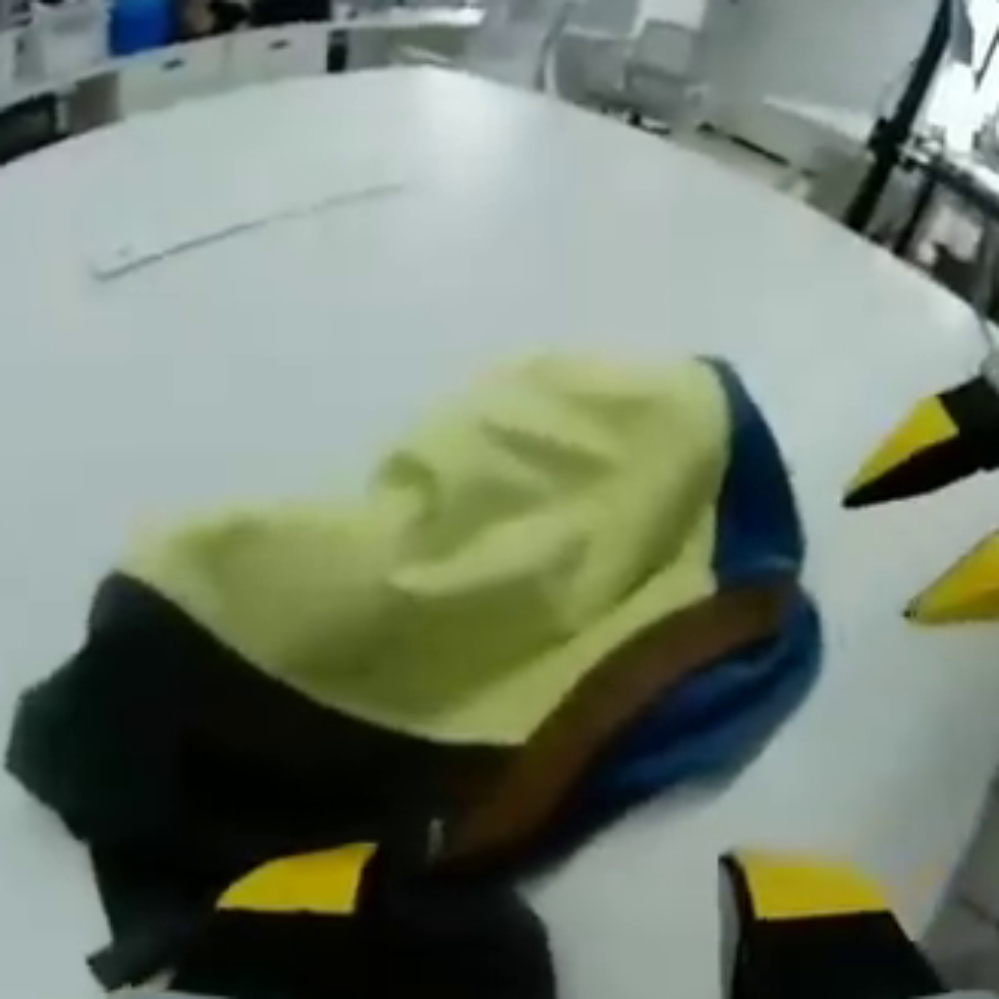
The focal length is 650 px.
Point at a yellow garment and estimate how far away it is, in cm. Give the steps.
Position in the image: (539, 523)
Opposite edges: (406, 441), (543, 717)
Span in pixels = sqrt((543 - 406)^2 + (717 - 441)^2) = 308 px
Real span ≈ 8.8 cm
Distance = focal length * real span / span in pixels = 650 * 8.8 / 308 = 18.6 cm
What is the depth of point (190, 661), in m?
0.14
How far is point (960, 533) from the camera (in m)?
0.31
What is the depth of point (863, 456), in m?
0.34
